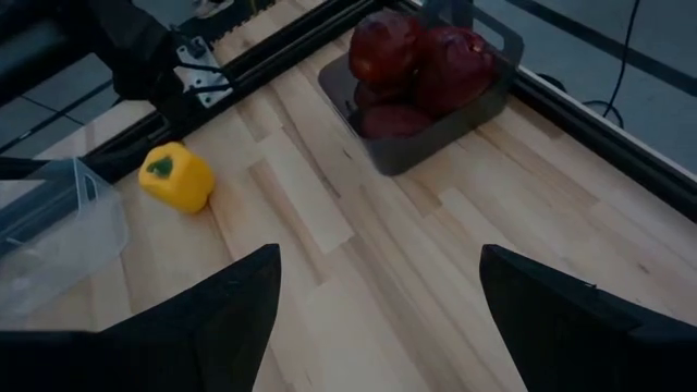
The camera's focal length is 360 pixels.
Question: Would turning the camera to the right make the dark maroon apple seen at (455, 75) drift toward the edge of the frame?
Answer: no

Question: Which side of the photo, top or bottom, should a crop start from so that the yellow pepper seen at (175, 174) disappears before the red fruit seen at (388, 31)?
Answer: bottom

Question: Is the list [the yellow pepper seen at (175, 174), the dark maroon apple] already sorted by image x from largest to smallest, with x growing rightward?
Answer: no

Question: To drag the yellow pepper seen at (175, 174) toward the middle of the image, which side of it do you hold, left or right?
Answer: right

